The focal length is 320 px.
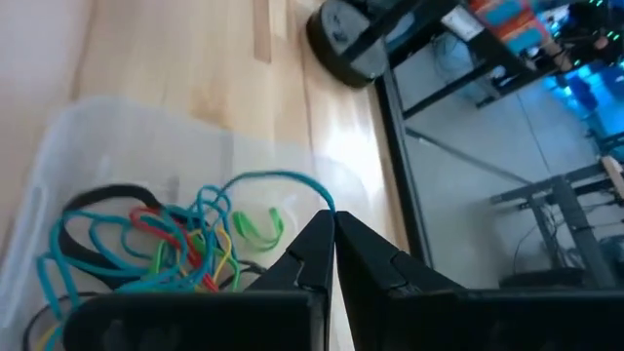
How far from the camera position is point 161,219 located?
20.5 cm

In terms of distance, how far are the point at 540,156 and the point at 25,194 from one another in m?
4.78

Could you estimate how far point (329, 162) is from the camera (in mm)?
354

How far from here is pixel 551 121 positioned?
4651 millimetres

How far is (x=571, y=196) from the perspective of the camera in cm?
230.8

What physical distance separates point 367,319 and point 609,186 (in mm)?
3063

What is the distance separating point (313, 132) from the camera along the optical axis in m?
0.36

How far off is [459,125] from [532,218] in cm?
120.5

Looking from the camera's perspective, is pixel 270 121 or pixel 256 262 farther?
pixel 270 121

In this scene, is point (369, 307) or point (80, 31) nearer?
point (369, 307)

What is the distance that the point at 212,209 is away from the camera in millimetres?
234

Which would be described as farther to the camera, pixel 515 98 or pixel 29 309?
pixel 515 98

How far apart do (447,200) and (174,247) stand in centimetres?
231.8

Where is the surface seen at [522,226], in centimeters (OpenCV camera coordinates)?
(192.1, 47.7, 285.7)

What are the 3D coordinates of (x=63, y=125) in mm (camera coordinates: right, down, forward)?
(-162, -32, 207)

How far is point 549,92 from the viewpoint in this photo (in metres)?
4.40

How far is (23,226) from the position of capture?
0.18 m
